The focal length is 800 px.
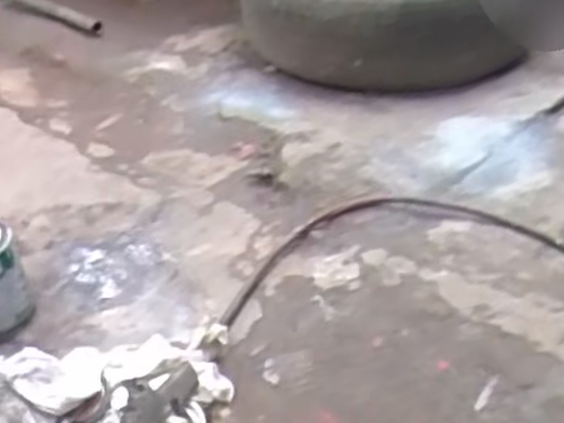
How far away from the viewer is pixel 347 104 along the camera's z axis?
1466 mm

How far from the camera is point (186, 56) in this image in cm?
167.3

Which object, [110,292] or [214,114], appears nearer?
[110,292]

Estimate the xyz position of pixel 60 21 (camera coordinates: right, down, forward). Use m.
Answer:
(-0.504, -0.431, 1.797)

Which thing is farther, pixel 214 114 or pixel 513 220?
pixel 214 114

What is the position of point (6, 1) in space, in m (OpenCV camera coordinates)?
(-0.710, -0.541, 2.035)

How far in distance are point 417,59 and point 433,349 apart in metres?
0.704

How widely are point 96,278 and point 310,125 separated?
464mm

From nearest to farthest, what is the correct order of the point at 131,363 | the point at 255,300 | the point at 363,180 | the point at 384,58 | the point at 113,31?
1. the point at 131,363
2. the point at 255,300
3. the point at 363,180
4. the point at 384,58
5. the point at 113,31

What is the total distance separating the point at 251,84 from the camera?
4.943 ft

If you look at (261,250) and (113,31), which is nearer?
(261,250)

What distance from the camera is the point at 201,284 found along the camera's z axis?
1.077 meters

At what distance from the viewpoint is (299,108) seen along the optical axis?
145.0 centimetres

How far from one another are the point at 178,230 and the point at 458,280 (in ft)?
1.347

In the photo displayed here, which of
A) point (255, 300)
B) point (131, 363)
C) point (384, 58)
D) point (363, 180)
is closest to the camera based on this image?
point (131, 363)

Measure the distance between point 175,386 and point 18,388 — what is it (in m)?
0.171

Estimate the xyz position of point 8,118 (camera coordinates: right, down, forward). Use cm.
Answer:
(-50.4, -17.2, 145.2)

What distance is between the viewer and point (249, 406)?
0.904 metres

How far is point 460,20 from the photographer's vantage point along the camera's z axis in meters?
1.445

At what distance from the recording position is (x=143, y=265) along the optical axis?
112.3 centimetres

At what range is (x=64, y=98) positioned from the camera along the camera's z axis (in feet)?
5.134

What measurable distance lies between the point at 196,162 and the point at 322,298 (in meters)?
0.423

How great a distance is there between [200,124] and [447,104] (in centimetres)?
44.4
